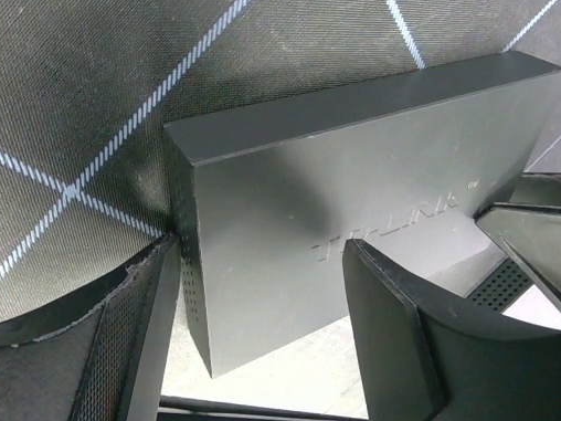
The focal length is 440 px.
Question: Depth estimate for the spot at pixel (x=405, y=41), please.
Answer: around 15 cm

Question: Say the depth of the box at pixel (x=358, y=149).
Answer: around 13 cm

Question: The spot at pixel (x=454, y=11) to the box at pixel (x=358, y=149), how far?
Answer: around 7 cm

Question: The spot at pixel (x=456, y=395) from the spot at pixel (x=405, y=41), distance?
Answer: around 12 cm

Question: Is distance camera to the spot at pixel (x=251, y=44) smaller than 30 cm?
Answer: yes

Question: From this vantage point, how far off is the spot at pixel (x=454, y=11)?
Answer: around 15 cm

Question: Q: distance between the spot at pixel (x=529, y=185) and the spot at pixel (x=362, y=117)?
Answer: around 14 cm

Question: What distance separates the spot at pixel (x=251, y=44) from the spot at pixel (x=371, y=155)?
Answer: around 5 cm

